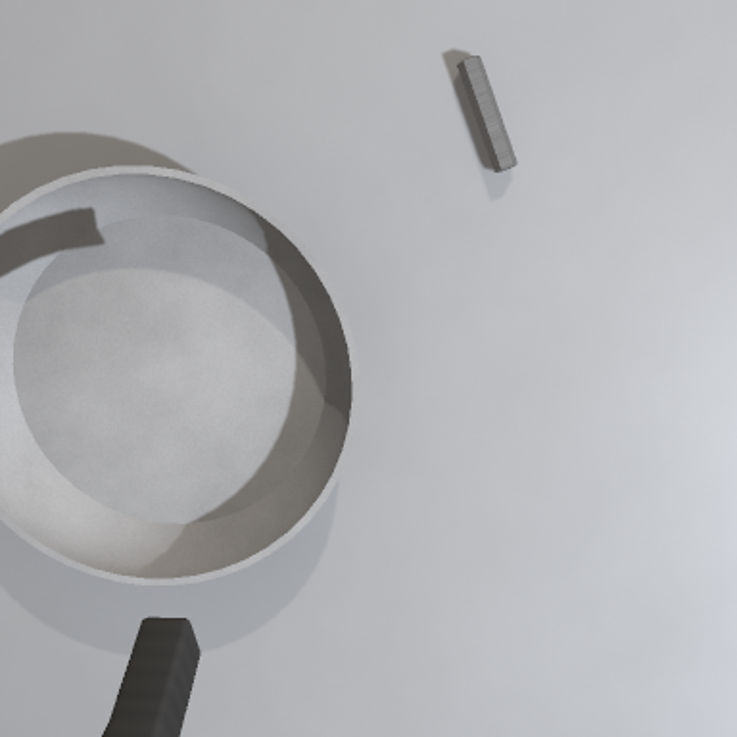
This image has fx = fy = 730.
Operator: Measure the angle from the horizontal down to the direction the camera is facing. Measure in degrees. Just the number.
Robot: 79
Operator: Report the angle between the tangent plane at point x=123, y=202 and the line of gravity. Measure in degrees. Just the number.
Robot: 38
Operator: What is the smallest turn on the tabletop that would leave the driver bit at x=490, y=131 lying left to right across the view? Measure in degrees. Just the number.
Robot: 69
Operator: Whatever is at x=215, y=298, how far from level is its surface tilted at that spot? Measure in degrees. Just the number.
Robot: 0
